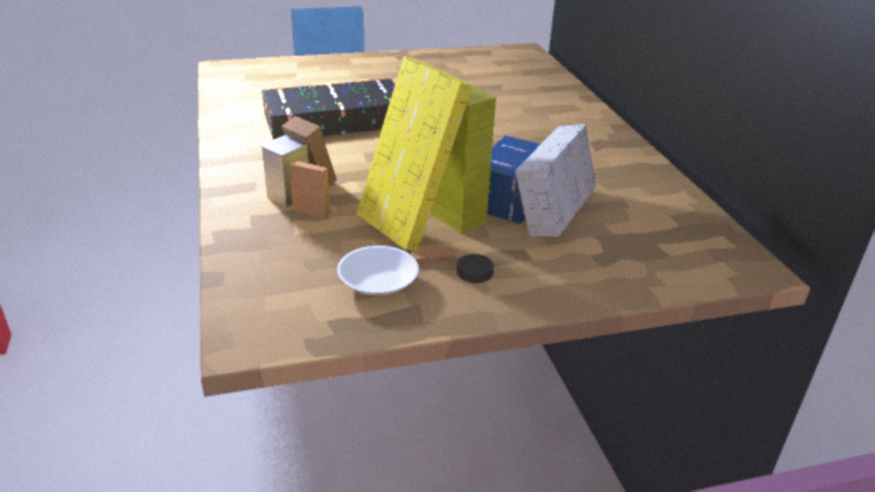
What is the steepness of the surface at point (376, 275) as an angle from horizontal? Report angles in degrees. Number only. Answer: 0
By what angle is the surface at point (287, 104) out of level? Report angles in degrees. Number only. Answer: 0
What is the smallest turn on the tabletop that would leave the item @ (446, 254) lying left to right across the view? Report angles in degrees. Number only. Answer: 13
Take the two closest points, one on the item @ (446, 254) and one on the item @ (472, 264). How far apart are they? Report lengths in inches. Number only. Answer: 0.5
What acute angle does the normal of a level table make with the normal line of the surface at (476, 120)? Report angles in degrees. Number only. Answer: 90
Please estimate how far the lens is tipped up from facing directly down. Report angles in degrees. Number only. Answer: 56
